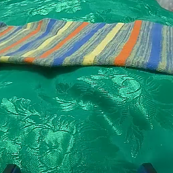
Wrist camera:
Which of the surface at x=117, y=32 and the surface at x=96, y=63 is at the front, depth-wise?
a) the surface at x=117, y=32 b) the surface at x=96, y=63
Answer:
b) the surface at x=96, y=63
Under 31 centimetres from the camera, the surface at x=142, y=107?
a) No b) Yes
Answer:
b) Yes
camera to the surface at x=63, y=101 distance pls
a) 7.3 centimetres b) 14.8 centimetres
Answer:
b) 14.8 centimetres
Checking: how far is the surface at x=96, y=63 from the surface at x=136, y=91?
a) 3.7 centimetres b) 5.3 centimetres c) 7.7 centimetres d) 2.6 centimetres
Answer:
b) 5.3 centimetres
